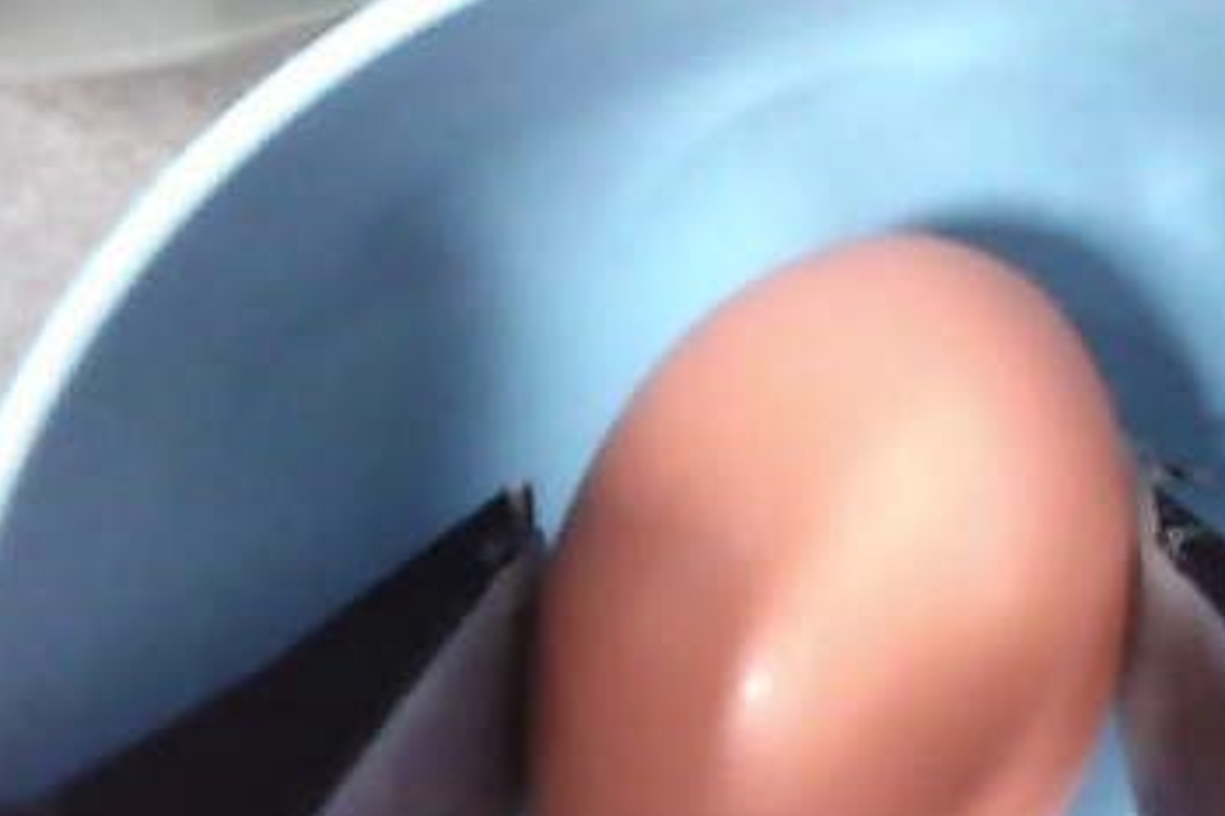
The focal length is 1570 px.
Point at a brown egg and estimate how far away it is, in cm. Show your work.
Location: (845, 565)
Edge pixels: (571, 519), (1086, 748)
Apparent span = √((1086 − 571)² + (748 − 519)²) = 564 px
Actual span ≈ 4.0 cm
Distance = focal length × actual span / apparent span = 1570 × 4.0 / 564 = 11.1 cm
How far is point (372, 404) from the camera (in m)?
0.126
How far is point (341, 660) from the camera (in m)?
0.097
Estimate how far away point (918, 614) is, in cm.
10.4
